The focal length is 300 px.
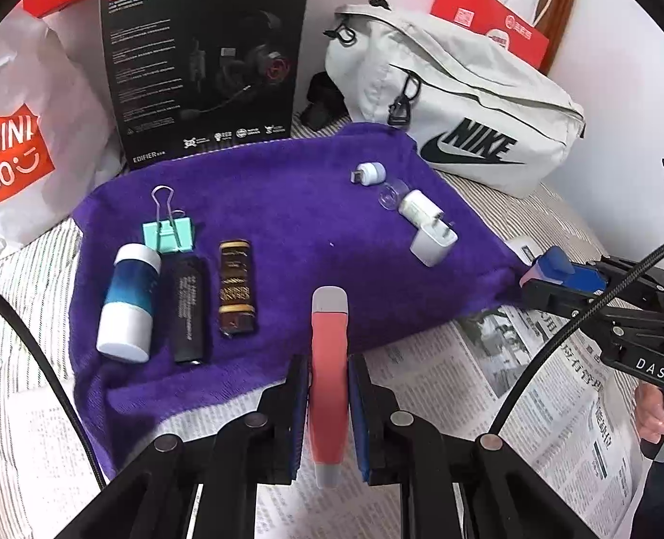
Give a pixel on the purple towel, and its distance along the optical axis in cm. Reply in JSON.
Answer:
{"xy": [293, 214], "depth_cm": 25.5}

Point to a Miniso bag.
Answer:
(15, 147)

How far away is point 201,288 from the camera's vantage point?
0.18m

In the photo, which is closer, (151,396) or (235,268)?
(151,396)

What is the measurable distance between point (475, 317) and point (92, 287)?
29.5cm

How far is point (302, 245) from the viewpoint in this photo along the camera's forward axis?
9.20 inches

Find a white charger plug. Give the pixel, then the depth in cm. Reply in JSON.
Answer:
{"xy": [432, 242], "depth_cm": 22.6}

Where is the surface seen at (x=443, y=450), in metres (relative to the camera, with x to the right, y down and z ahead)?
(0.029, 0.046, 0.061)

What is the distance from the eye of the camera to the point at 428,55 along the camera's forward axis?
9.77 inches

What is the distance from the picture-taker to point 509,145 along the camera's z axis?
0.29 m

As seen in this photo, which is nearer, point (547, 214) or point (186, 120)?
point (186, 120)

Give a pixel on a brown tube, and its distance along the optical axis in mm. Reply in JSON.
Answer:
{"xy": [235, 288], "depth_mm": 189}

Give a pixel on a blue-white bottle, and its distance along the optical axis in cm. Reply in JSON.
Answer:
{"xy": [128, 302], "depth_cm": 14.5}

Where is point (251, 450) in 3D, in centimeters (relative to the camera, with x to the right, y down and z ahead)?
(-2.1, 4.8, 6.5)

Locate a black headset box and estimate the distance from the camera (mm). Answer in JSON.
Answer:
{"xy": [206, 56], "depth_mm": 219}

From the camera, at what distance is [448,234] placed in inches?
9.04

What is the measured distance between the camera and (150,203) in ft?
0.75

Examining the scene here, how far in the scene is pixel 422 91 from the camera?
0.881ft

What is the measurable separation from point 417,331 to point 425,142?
0.754ft

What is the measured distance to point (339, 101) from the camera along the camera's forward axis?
1.235 ft

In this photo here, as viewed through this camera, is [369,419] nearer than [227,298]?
Yes

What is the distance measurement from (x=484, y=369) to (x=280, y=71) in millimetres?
353

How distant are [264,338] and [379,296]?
0.09 metres
